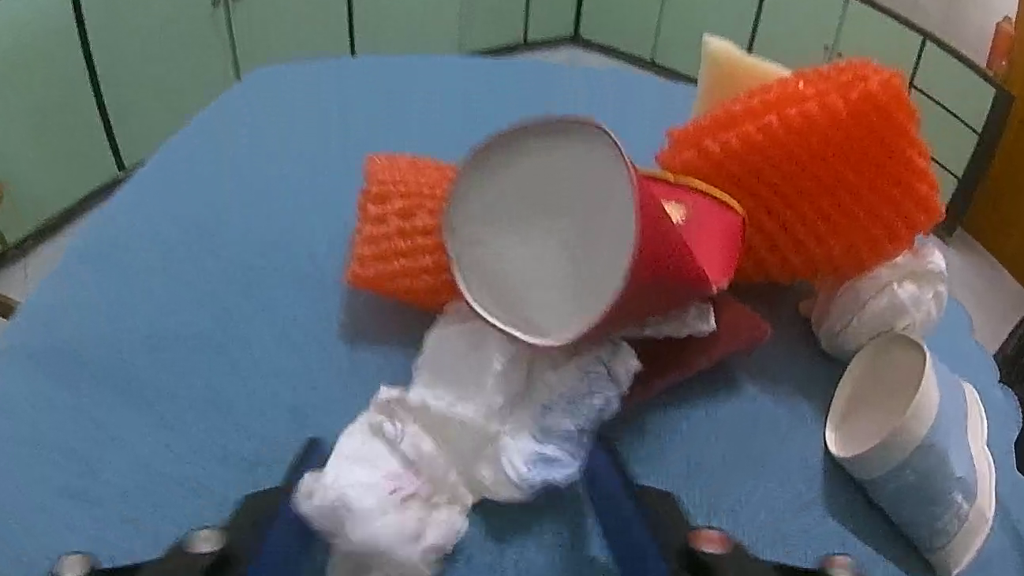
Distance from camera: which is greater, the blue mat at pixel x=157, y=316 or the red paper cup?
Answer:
the blue mat
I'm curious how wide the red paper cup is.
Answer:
4 centimetres
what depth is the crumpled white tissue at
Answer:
11 centimetres
